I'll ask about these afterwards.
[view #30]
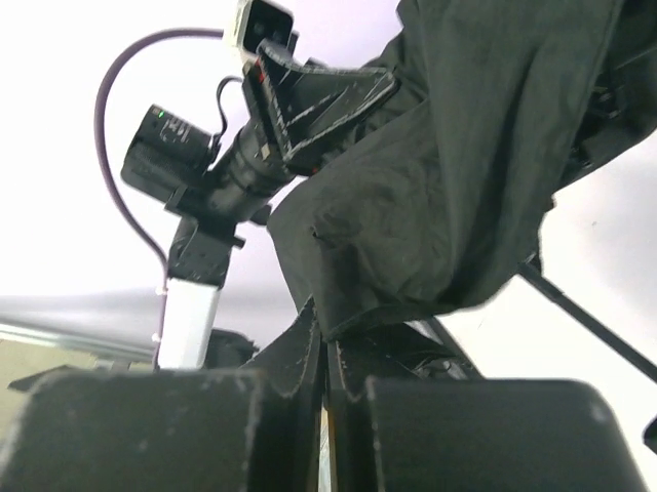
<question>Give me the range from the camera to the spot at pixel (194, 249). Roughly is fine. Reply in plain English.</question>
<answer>Estimated at 36cm.</answer>
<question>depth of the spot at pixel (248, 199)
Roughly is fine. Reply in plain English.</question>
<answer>It's about 34cm away.</answer>
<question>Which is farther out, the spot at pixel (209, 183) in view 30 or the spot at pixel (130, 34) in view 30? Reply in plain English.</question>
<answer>I think the spot at pixel (130, 34) in view 30.</answer>
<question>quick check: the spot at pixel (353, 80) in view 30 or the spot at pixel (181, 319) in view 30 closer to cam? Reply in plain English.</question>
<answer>That's the spot at pixel (353, 80) in view 30.</answer>
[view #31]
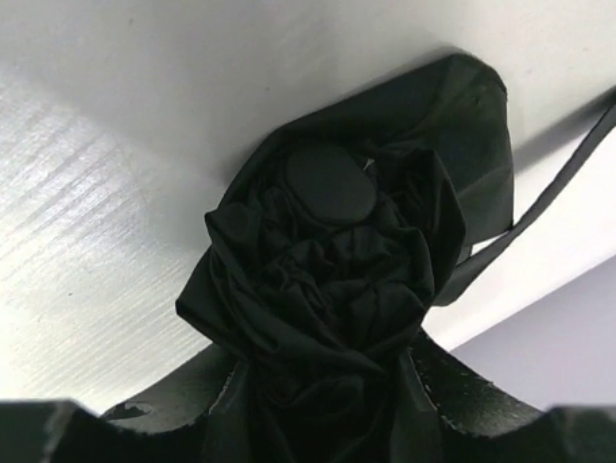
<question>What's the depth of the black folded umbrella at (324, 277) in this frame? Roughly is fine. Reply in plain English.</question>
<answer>11cm or so.</answer>
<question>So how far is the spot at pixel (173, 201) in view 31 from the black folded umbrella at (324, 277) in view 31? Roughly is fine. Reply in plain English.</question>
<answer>I get 3cm.</answer>
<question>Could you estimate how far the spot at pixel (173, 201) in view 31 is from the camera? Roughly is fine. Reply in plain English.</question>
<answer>11cm or so.</answer>
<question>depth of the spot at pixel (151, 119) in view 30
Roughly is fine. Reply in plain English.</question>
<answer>The depth is 29cm.</answer>
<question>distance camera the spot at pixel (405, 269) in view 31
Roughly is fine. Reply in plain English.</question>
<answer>Somewhere near 11cm.</answer>
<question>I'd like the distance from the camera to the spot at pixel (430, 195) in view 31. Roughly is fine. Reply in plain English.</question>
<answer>The spot at pixel (430, 195) in view 31 sits about 12cm away.</answer>
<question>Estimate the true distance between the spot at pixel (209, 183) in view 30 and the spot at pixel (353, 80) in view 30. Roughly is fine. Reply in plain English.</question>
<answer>Estimated: 15cm.</answer>
